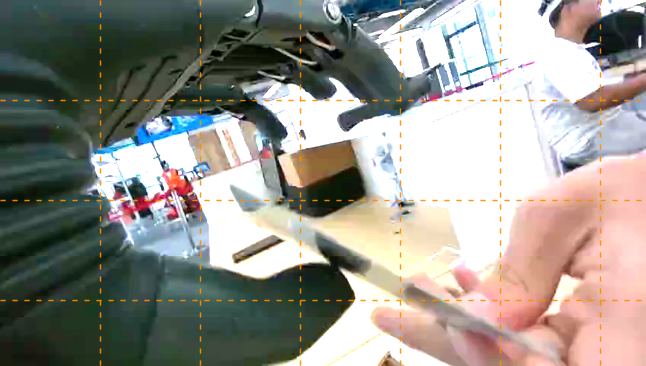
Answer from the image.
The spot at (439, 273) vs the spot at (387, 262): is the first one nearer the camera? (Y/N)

Y

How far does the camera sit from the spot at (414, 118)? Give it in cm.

about 46 centimetres

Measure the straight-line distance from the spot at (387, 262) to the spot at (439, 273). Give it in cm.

about 12 centimetres

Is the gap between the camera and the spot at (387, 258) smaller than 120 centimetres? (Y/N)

Y

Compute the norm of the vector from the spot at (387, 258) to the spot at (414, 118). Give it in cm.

about 28 centimetres

